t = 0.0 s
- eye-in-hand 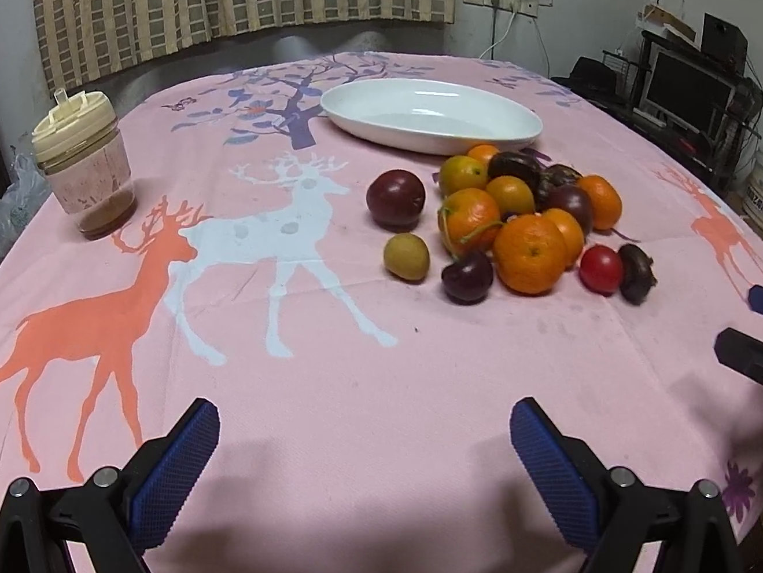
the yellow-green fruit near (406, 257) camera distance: 19 cm
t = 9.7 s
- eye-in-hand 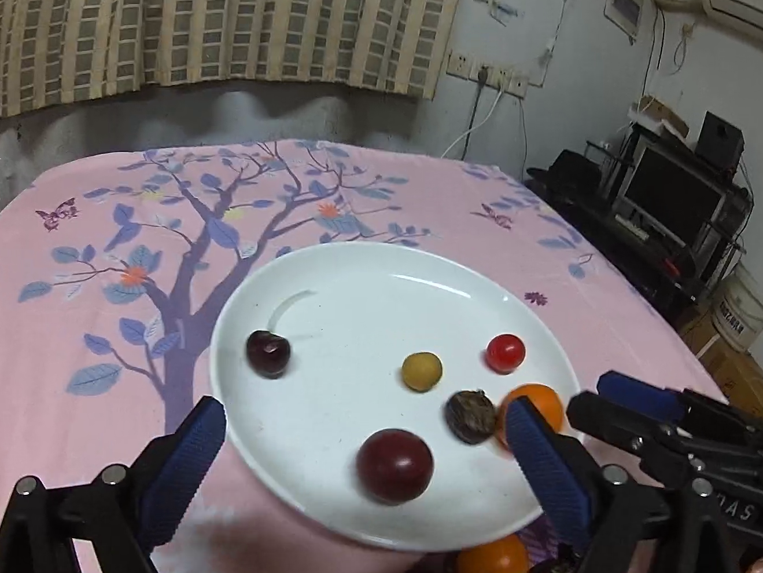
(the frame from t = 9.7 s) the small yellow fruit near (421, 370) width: 3 cm
